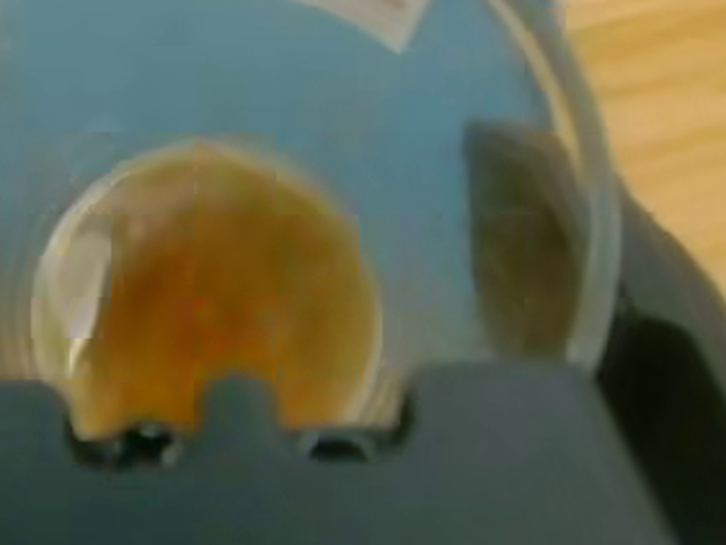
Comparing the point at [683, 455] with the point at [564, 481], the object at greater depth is the point at [683, 455].
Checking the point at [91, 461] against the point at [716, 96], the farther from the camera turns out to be the point at [716, 96].
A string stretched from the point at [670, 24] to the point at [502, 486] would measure 8.4 in.
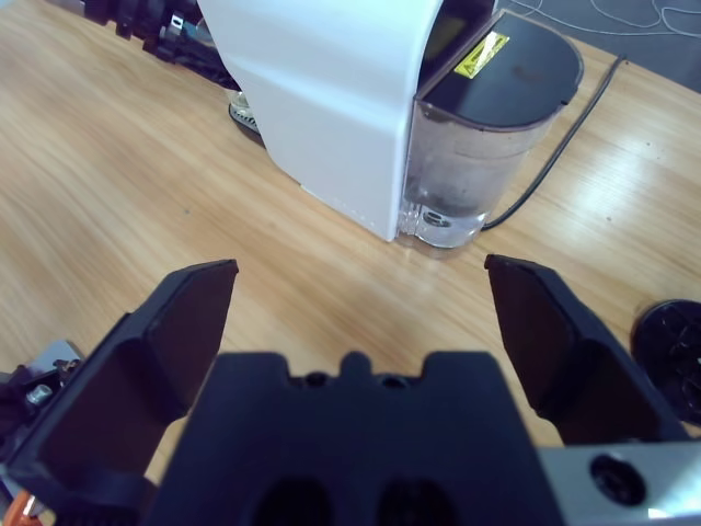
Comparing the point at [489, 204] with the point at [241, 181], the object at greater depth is the point at [241, 181].
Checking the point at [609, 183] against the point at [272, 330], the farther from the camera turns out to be the point at [609, 183].
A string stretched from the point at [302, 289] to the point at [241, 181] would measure 6.2 in.
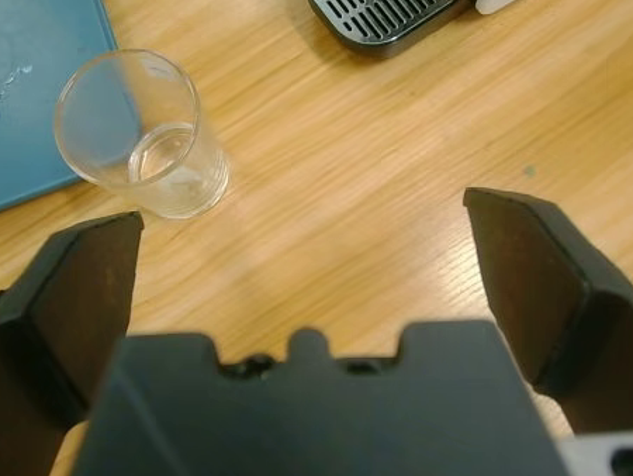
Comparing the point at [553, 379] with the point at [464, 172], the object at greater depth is the point at [464, 172].
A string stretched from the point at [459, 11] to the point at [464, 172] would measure 4.4 in.
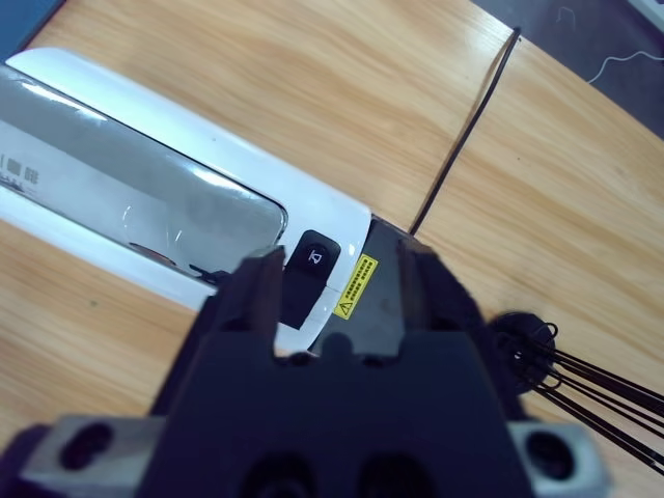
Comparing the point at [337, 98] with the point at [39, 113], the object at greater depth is the point at [337, 98].
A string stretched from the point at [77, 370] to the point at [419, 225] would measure 17.1 in.
